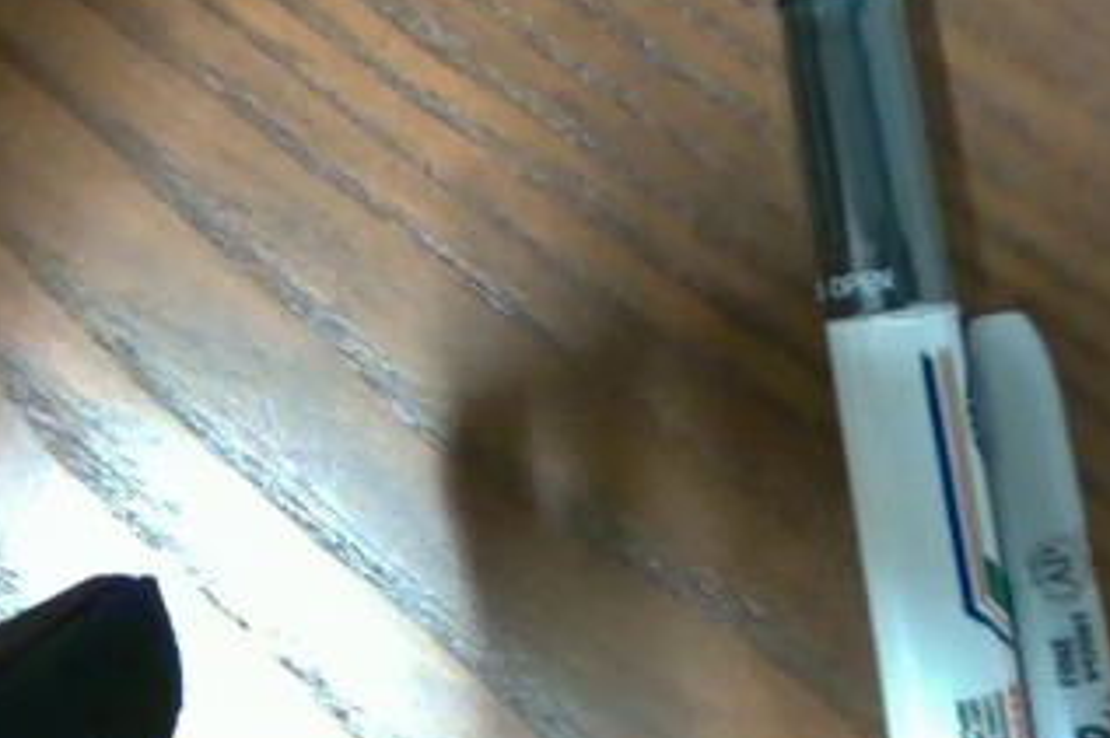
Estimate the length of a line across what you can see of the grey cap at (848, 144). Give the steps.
Physical size ≈ 1.4 cm
Opposite edges: (805, 151), (926, 134)
Apparent size = √((926 − 805)² + (151 − 134)²) = 122 px
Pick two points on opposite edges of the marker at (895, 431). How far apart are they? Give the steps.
Physical size ≈ 1.3 cm
Opposite edges: (846, 439), (967, 420)
Apparent size = √((967 − 846)² + (439 − 420)²) = 122 px
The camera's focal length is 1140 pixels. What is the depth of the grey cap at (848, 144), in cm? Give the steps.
Depth = focal length × physical size / apparent size = 1140 × 1.4 / 122 = 13.1 cm
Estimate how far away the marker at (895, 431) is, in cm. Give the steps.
Depth = focal length × physical size / apparent size = 1140 × 1.3 / 122 = 12.1 cm
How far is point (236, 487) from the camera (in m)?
0.136
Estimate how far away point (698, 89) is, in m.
0.140
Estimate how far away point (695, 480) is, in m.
0.137
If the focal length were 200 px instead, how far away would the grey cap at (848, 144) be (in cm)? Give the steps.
Depth = focal length × physical size / apparent size = 200 × 1.4 / 122 = 2.3 cm
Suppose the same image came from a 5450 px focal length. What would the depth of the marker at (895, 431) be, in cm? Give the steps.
Depth = focal length × physical size / apparent size = 5450 × 1.3 / 122 = 58.1 cm
